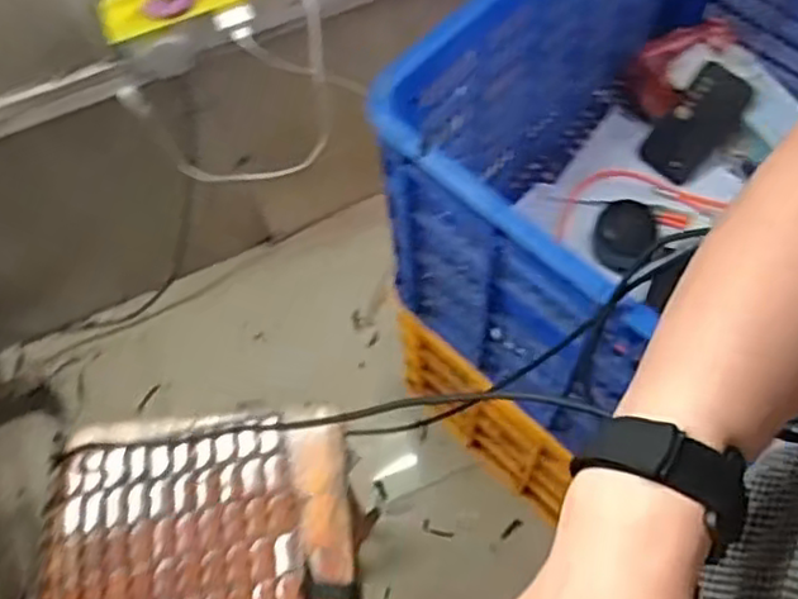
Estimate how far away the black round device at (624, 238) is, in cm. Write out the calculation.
Opposite edges: (622, 199), (622, 276)
Actual span ≈ 9.2 cm
Span in pixels = 276 − 199 = 77 px
Focal length ≈ 800 px
Distance = focal length × actual span ÷ span in pixels = 800 × 9.2 ÷ 77 = 95.6 cm
